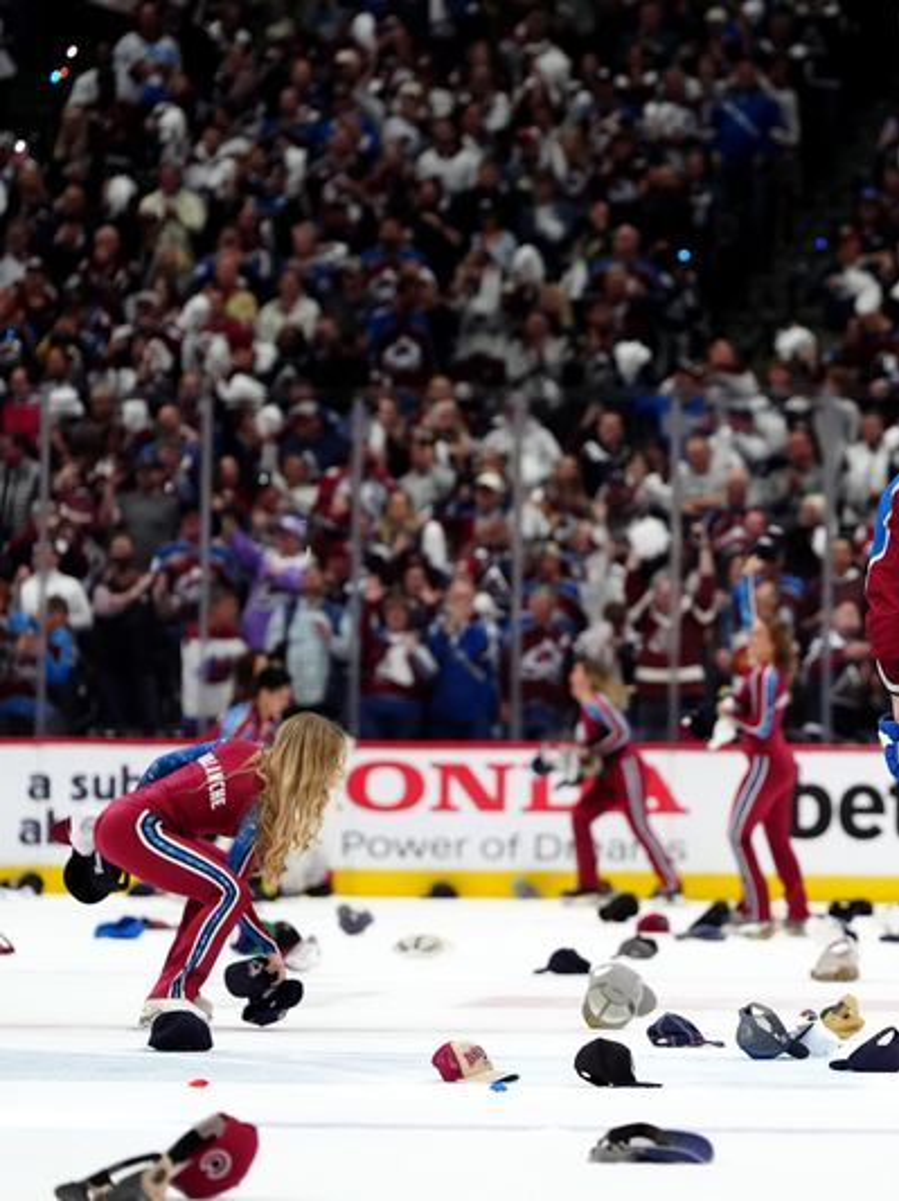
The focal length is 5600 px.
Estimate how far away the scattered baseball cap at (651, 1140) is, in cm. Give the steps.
Edge pixels: (590, 1150), (714, 1153)
True span ≈ 26.9 cm
Span in the image = sqrt((714 - 590)^2 + (1153 - 1150)^2) = 124 px
Depth = focal length * true span / span in the image = 5600 * 26.9 / 124 = 1214.8 cm
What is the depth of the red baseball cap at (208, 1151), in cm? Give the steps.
Edge pixels: (167, 1153), (257, 1153)
True span ≈ 17.3 cm
Span in the image = 257 - 167 = 90 px
Depth = focal length * true span / span in the image = 5600 * 17.3 / 90 = 1076.4 cm
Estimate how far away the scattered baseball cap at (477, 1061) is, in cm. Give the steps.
Edge pixels: (436, 1071), (517, 1074)
True span ≈ 22.1 cm
Span in the image = sqrt((517 - 436)^2 + (1074 - 1071)^2) = 81 px
Depth = focal length * true span / span in the image = 5600 * 22.1 / 81 = 1527.9 cm
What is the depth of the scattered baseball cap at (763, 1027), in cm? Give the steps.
Edge pixels: (734, 1038), (792, 1038)
True span ≈ 17.2 cm
Span in the image = 792 - 734 = 58 px
Depth = focal length * true span / span in the image = 5600 * 17.2 / 58 = 1660.7 cm
